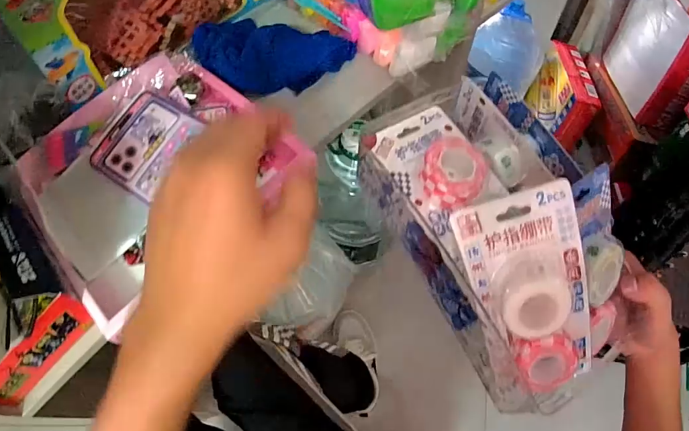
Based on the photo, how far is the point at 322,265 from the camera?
709 millimetres

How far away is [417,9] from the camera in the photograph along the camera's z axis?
0.329 meters

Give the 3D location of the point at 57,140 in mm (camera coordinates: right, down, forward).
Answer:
(-302, -92, 354)

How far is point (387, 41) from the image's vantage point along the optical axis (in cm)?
41.9

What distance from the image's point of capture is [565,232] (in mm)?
241

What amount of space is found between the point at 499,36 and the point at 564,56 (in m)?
0.228

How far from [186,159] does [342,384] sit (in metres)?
0.789

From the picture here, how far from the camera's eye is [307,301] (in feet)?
2.323

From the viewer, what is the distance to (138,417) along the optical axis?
0.185 meters

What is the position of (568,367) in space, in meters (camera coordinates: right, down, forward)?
(0.171, 0.103, 0.252)

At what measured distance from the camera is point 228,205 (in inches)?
7.70

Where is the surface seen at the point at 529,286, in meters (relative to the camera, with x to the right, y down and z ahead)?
(0.122, 0.042, 0.242)

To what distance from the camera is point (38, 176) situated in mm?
345

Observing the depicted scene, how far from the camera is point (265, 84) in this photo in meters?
0.412
